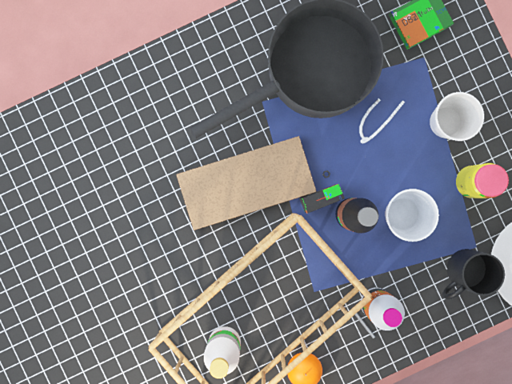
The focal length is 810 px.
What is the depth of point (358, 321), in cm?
150.8
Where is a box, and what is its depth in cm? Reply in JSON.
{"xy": [246, 182], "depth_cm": 147.6}
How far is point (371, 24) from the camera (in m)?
1.400
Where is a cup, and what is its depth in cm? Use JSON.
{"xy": [458, 117], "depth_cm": 150.6}
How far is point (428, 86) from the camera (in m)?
1.511
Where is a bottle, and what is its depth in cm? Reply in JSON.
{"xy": [222, 351], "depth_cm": 133.4}
